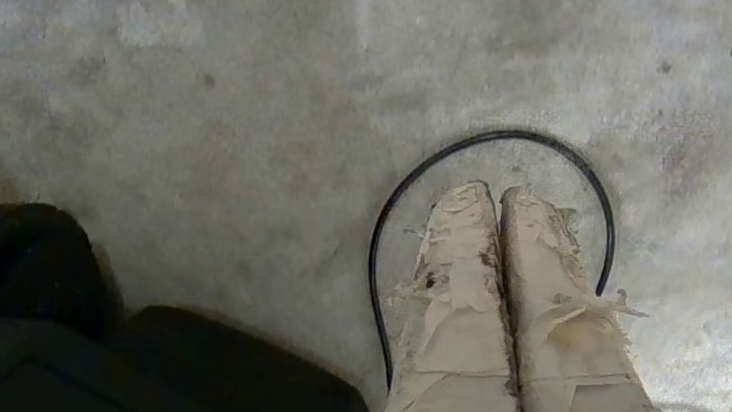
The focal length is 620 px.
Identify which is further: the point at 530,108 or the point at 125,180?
the point at 125,180

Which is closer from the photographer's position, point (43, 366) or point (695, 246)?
point (43, 366)

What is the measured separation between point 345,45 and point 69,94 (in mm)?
193

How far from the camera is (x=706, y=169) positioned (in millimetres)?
392

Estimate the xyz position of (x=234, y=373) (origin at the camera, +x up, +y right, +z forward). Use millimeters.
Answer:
(-123, -94, 462)

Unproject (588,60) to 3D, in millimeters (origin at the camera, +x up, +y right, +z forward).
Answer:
(90, 138, 376)

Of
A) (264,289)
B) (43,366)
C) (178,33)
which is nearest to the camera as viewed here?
(43,366)

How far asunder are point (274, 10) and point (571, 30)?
0.597 feet

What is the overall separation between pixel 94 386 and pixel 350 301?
191mm

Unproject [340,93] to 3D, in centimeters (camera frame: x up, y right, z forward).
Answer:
(7.2, -1.5, 41.4)

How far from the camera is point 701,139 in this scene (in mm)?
384

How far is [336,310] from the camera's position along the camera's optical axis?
1.611 ft

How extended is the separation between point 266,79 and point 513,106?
0.527ft

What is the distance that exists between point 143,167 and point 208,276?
0.095 meters

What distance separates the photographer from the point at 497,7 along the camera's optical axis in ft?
1.225

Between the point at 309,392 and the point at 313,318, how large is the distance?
5.8 centimetres

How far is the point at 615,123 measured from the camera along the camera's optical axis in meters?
0.390

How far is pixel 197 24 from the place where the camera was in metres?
0.411

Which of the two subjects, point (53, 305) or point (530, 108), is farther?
point (53, 305)

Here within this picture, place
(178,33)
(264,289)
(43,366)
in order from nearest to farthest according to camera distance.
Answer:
1. (43,366)
2. (178,33)
3. (264,289)

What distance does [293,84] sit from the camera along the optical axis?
0.417 metres

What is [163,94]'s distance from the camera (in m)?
0.436

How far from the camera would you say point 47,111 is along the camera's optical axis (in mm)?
457
